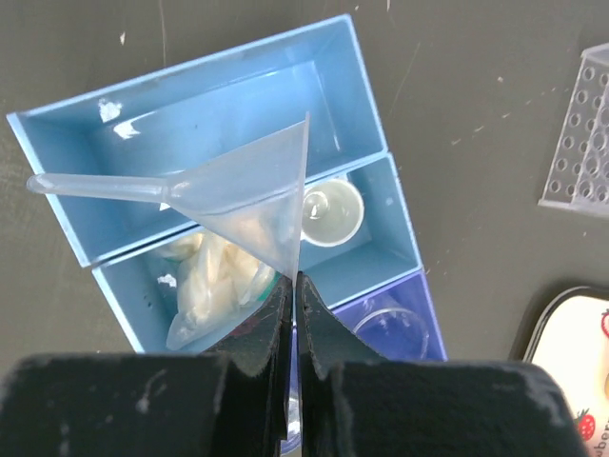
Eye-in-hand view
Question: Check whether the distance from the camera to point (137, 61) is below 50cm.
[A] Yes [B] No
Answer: [A] Yes

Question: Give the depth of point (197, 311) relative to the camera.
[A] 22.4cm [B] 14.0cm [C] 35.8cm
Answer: [A] 22.4cm

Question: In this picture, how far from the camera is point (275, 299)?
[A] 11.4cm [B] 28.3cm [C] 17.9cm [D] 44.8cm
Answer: [A] 11.4cm

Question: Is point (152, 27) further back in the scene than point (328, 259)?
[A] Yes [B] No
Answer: [B] No

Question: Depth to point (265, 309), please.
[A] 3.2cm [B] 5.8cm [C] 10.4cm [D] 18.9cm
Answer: [C] 10.4cm

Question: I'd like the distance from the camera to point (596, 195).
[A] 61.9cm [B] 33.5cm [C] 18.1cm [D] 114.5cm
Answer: [B] 33.5cm

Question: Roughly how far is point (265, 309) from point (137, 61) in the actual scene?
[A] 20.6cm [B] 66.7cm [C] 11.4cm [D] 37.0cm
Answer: [A] 20.6cm

